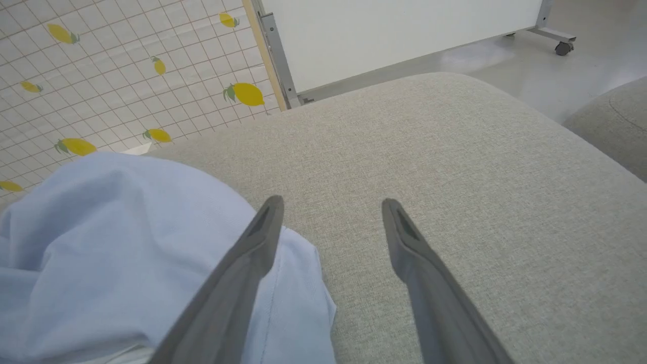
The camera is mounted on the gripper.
- Tell me the distance from the viewpoint to pixel (513, 206). No need to be exact.
- approximately 0.20 m
- Tell me the distance from the viewpoint to pixel (420, 264). No need to be exact.
- approximately 0.08 m
- Tell me the distance from the viewpoint to pixel (304, 230). No need to be exact.
- approximately 0.21 m
- Tell me the distance from the viewpoint to pixel (358, 320). No need to be exact.
- approximately 0.16 m
- Tell me the distance from the viewpoint to pixel (462, 222). No need to be exact.
- approximately 0.20 m
